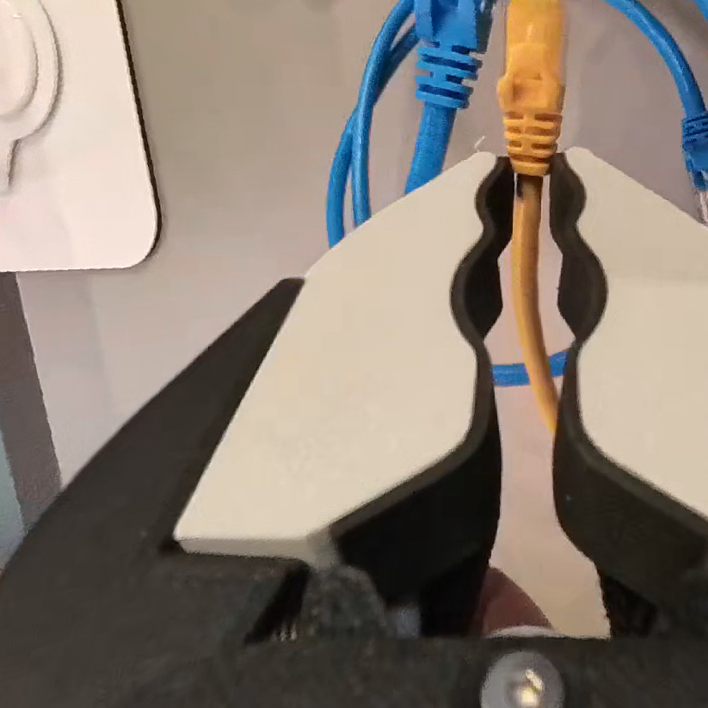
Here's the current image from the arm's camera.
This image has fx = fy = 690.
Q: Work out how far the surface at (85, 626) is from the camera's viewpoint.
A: Roughly 6.9 cm
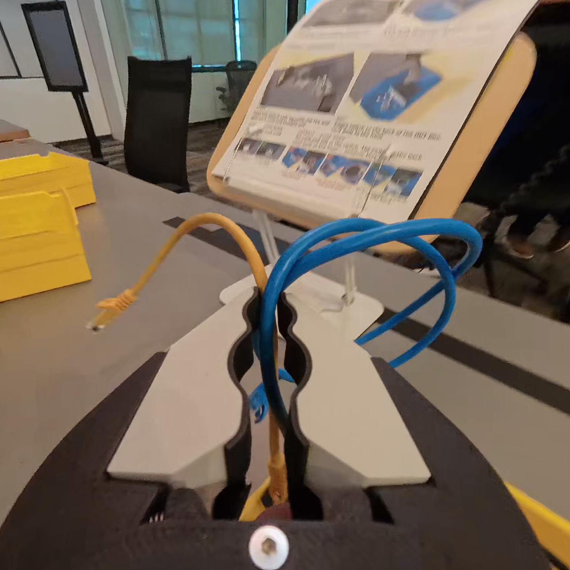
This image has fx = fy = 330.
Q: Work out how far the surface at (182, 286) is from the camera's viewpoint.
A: Roughly 55.6 cm
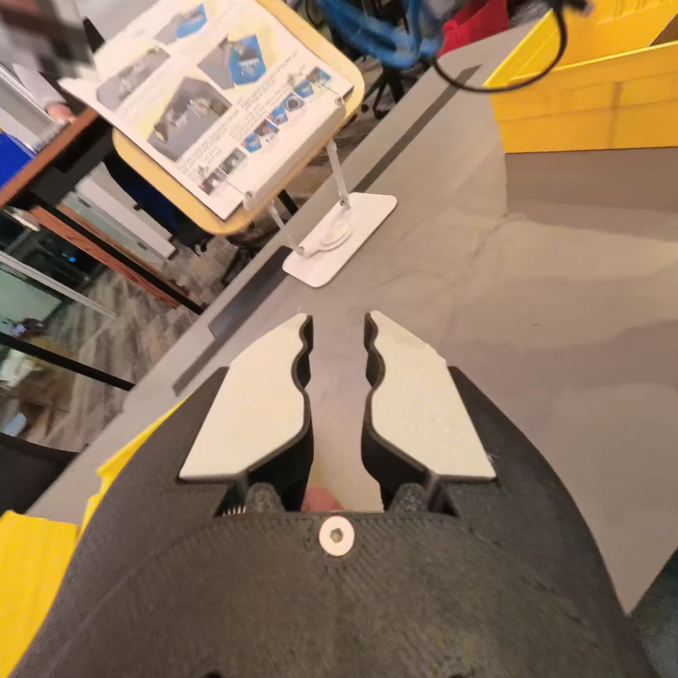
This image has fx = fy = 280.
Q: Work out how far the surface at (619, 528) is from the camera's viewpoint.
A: Roughly 18.9 cm
